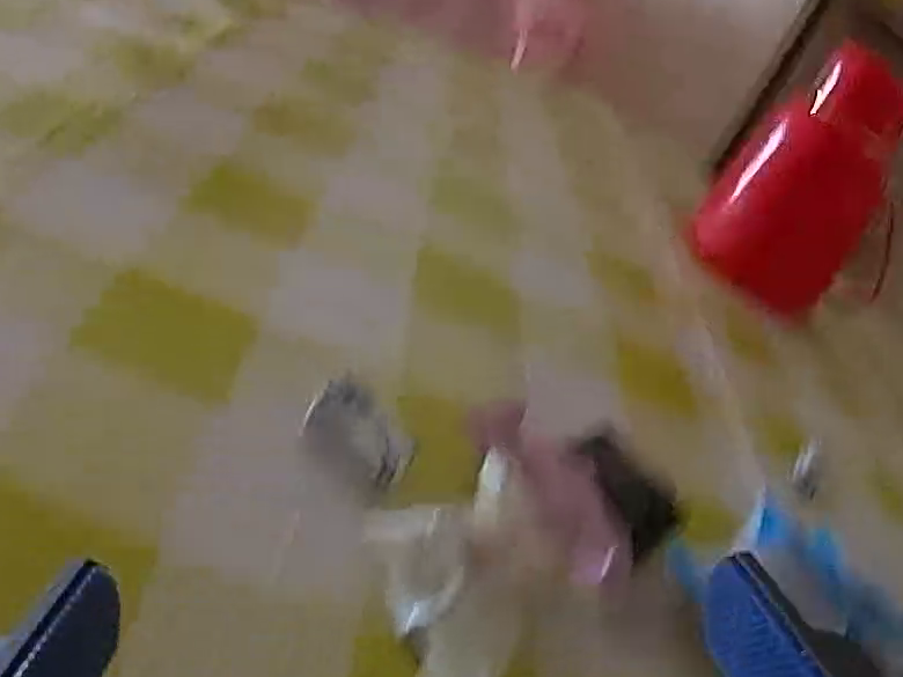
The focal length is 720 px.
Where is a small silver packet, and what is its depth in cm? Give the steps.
Position in the image: (353, 425)
Endpoints: (315, 397), (398, 480)
Size in the image = √((398 - 315)² + (480 - 397)²) = 117 px
Physical size ≈ 3.8 cm
Depth = focal length · physical size / size in the image = 720 · 3.8 / 117 = 23.4 cm
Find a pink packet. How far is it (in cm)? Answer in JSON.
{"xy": [566, 494], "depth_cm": 23.5}
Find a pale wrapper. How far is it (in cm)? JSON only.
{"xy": [457, 597], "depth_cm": 18.5}
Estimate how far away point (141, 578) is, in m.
0.169
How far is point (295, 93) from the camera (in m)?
0.462
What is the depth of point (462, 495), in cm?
24.3
